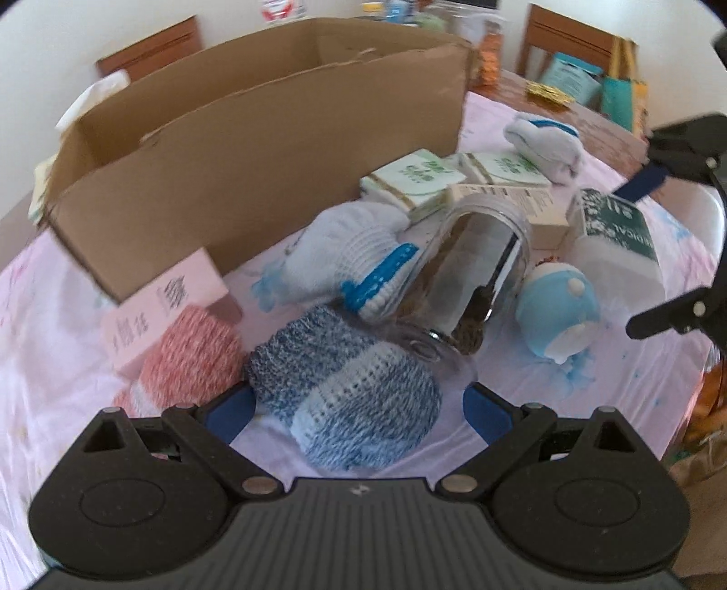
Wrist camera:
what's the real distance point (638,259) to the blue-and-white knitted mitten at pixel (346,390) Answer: About 0.176 m.
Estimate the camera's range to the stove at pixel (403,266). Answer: I don't see any stove in this image.
